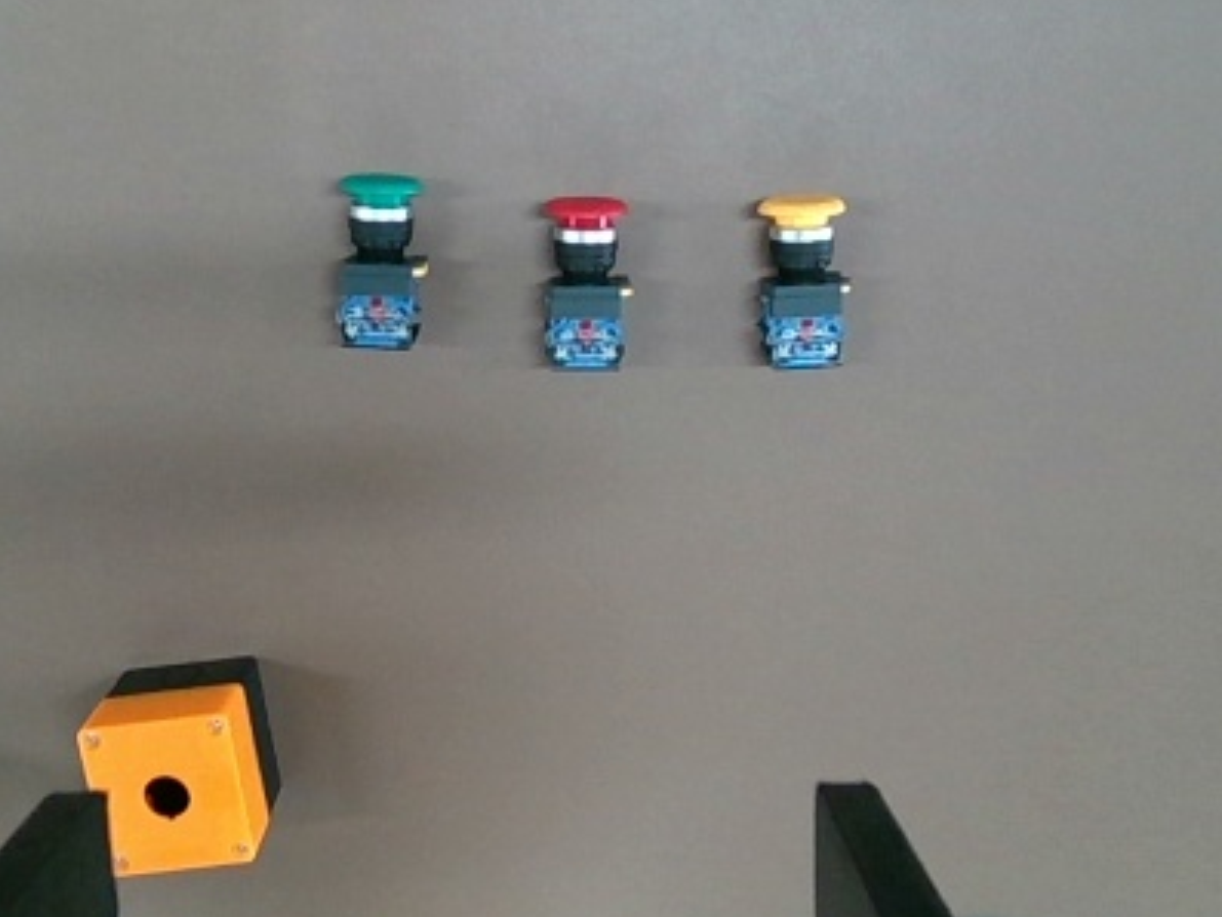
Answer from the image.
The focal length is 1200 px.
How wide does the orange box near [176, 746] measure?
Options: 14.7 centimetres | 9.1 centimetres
9.1 centimetres
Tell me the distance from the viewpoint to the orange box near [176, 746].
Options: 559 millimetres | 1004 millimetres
559 millimetres
